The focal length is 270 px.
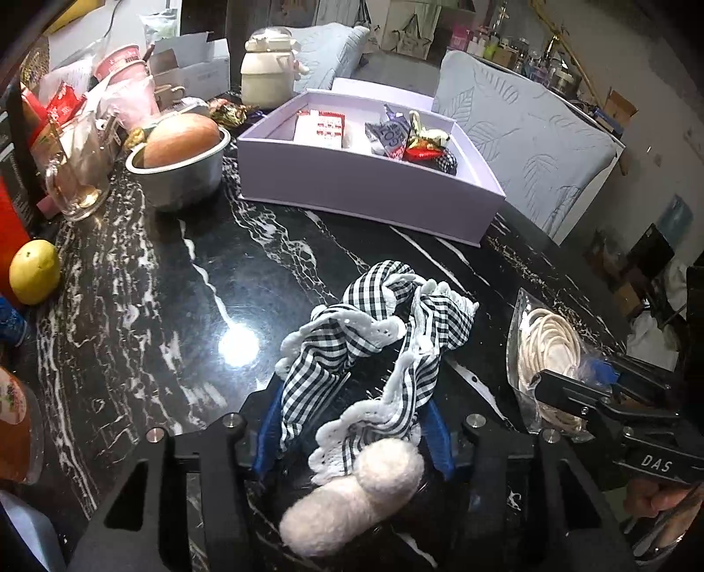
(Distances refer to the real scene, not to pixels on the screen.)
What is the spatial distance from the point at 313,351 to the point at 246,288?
94 millimetres

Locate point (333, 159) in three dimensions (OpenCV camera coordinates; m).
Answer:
(-0.013, -0.102, 0.180)

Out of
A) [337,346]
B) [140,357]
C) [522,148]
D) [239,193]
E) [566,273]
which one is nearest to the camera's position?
[337,346]

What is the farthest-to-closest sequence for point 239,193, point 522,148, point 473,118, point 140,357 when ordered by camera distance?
point 473,118 > point 522,148 > point 239,193 > point 140,357

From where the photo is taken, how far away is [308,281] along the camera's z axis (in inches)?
6.90

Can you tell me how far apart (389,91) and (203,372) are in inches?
23.76

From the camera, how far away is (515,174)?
45.4cm

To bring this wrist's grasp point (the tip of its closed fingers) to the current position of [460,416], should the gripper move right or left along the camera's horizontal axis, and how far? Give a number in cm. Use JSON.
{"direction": "right", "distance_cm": 3.7}

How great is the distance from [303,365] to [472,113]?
644 mm

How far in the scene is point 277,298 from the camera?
0.164 metres

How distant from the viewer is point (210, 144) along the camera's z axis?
169 mm

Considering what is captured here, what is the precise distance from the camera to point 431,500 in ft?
0.348

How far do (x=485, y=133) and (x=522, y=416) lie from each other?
581 millimetres

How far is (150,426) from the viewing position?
103mm

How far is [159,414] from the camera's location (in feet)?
0.356

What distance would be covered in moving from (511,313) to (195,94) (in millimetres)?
663

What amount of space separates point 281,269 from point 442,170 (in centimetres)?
24.4

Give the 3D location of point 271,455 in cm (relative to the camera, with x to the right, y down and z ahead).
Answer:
(-2.6, 5.1, 7.4)

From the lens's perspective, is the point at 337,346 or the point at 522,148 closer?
the point at 337,346

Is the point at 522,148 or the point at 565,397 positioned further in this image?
the point at 522,148

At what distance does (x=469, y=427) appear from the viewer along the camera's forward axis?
0.072 m

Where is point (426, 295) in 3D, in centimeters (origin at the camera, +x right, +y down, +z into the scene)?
(3.1, -0.1, 10.8)

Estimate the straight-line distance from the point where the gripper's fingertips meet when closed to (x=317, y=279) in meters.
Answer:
0.070

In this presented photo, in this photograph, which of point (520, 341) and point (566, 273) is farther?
point (566, 273)

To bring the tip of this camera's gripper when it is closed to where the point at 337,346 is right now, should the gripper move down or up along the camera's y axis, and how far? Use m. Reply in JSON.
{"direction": "up", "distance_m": 0.018}

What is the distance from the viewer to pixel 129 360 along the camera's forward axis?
0.120 metres

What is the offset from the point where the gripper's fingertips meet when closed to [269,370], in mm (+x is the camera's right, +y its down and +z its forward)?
(-44, 4, 6)
